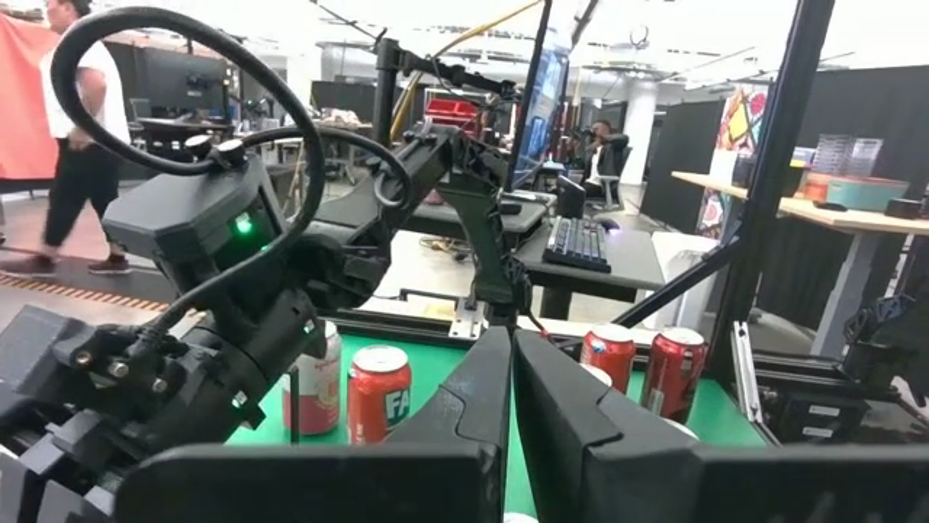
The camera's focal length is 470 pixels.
Question: Is the red can at pixel 379,372 on the gripper's right or left side?
Answer: Left.

Question: Determine, in the wrist camera frame, whether the TCP must shift up or down to point straight at the red can at pixel 379,372.
Answer: Down.

Question: Along the approach vector, what's the offset from the TCP to the red can at pixel 379,372?
Answer: 29.8cm.

